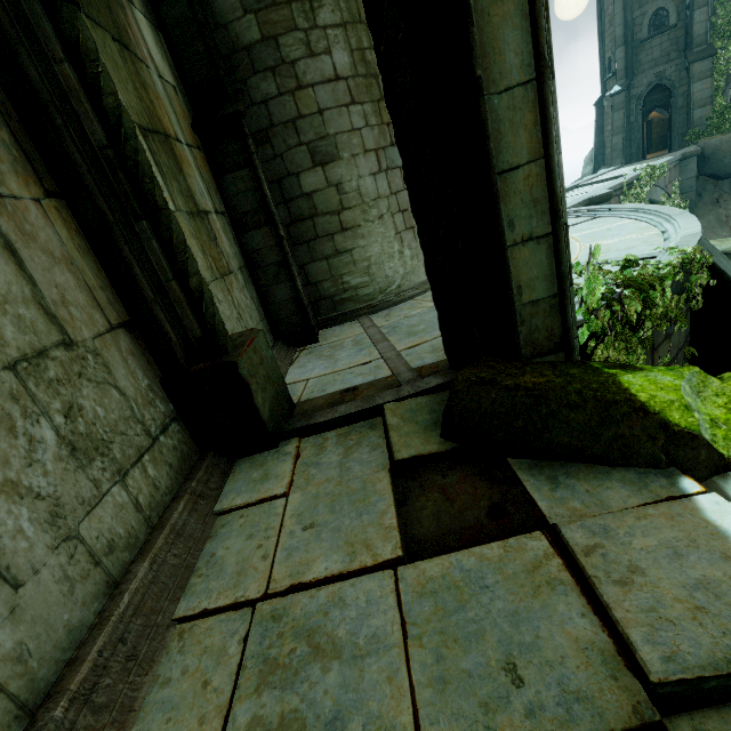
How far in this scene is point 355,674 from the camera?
5.04 feet

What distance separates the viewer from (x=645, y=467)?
2088 millimetres

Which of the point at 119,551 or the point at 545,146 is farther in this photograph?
the point at 545,146

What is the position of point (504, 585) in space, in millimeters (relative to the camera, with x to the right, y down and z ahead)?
(641, 1016, 1688)

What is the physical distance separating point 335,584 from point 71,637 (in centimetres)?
133

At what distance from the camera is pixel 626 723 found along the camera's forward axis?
1.18m

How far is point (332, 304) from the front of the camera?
749 centimetres

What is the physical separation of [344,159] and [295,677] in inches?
283

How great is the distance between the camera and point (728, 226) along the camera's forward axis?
18094 millimetres

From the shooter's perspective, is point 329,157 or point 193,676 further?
point 329,157

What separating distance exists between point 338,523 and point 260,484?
91 cm

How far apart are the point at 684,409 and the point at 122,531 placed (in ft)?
11.5

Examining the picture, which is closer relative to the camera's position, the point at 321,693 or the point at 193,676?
the point at 321,693

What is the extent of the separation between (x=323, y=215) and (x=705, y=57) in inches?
928

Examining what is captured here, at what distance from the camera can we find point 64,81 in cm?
248

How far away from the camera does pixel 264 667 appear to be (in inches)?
65.8

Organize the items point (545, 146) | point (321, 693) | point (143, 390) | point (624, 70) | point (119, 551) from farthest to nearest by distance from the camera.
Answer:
point (624, 70) > point (143, 390) > point (545, 146) > point (119, 551) > point (321, 693)

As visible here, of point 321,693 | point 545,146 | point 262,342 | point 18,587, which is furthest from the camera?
point 262,342

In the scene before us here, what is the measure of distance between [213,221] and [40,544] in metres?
4.72

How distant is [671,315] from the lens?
431 centimetres

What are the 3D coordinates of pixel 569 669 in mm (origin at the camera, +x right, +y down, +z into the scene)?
(750, 1120, 1345)

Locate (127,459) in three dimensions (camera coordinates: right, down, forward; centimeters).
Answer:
(-163, 65, 250)

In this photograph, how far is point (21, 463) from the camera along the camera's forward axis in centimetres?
183
